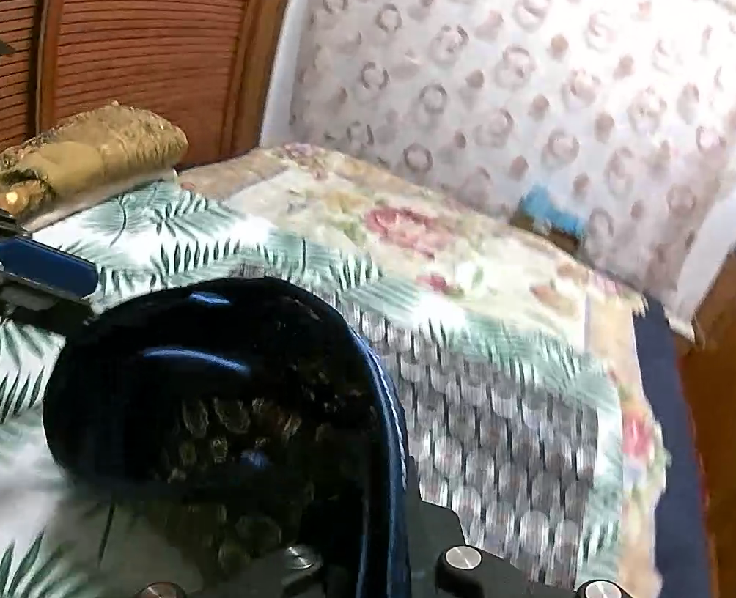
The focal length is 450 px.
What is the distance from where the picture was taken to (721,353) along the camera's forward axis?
1.46m

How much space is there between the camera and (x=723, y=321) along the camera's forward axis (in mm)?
1535

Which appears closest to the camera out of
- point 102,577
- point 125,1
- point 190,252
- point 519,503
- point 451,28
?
point 102,577

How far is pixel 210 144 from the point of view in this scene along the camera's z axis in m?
1.31

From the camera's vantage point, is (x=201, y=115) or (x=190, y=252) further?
(x=201, y=115)

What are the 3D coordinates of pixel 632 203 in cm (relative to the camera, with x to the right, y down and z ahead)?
(118.2, -46.7, 179.1)

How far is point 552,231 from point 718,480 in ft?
3.88

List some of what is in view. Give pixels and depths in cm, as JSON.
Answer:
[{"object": "slatted wooden wardrobe", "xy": [125, 2], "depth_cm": 76.7}, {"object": "waistband", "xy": [382, 412], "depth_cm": 9.0}]

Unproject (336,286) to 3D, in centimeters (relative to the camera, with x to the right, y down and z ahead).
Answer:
(-2.3, -0.9, 34.6)

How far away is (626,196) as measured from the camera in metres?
1.79

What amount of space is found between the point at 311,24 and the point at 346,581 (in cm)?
246.4

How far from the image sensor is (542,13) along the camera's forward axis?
1.63 m

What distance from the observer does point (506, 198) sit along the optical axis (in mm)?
2032

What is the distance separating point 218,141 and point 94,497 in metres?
1.36

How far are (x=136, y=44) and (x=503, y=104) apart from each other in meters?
1.55

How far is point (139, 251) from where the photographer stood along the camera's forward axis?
1.087 feet

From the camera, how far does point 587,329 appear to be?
0.99 m

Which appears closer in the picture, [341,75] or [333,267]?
[333,267]
